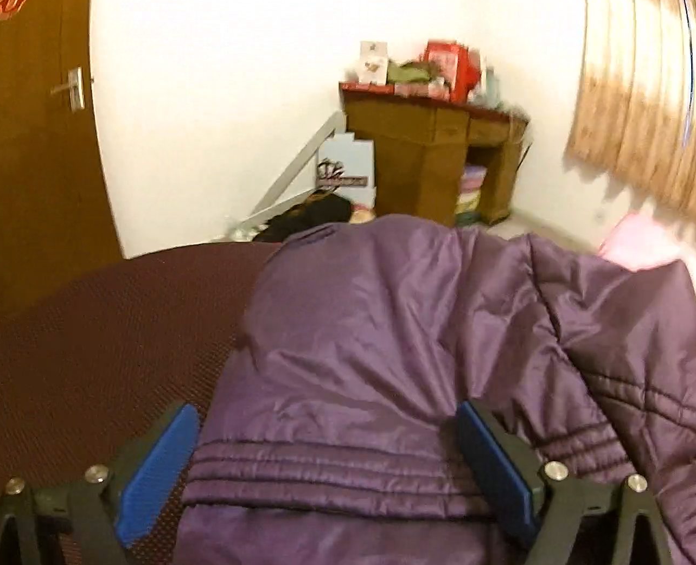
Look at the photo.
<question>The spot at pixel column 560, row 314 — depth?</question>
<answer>It's about 122 millimeters away.</answer>
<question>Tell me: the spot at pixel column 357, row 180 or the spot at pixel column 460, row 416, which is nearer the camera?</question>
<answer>Pretty sure it's the spot at pixel column 460, row 416.</answer>
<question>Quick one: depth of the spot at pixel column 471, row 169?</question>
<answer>Looks like 1686 millimeters.</answer>
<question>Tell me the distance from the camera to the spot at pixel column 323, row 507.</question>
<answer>It's 78 millimeters away.</answer>
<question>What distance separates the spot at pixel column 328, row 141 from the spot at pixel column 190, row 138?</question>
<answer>roughly 654 millimeters</answer>
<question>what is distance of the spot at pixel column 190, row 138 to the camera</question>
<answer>It's 1152 millimeters away.</answer>
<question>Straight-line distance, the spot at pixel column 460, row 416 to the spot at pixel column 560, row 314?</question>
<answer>They're about 66 millimeters apart.</answer>
